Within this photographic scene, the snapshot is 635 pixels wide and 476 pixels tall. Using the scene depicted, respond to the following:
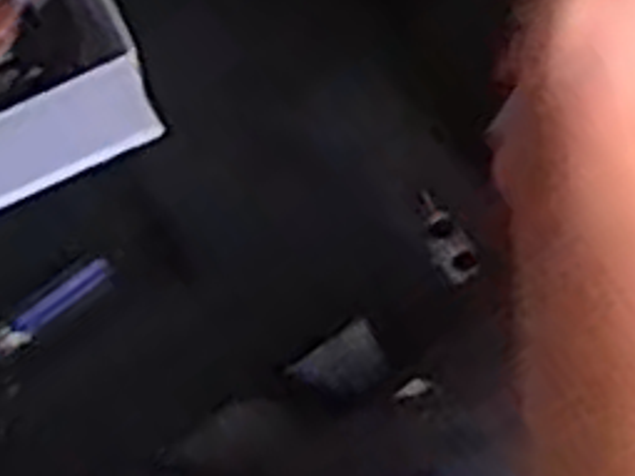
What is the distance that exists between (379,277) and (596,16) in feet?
1.11

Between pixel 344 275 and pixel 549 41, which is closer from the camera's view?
pixel 549 41

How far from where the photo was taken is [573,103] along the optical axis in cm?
40.8

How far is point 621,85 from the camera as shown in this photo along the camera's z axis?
40.5 centimetres

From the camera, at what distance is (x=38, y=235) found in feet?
2.49

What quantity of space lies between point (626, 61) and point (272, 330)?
361mm

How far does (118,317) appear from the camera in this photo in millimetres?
749

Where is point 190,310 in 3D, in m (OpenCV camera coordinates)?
(-0.066, 0.038, 0.748)

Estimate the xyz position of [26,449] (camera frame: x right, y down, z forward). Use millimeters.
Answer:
(-149, 109, 724)

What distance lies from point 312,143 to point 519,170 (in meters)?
0.34

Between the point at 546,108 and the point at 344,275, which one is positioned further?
the point at 344,275

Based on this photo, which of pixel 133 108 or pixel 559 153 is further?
pixel 133 108

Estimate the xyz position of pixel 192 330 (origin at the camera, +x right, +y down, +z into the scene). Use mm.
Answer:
(-65, 48, 744)

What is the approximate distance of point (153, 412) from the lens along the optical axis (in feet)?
2.40

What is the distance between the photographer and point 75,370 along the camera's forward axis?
73.9 centimetres

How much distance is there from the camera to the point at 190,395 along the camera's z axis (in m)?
0.73

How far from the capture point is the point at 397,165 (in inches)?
29.64

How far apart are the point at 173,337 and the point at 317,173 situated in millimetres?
115

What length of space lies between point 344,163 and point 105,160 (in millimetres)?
127

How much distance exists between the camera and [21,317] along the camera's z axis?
74.7cm

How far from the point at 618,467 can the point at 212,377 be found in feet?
1.26
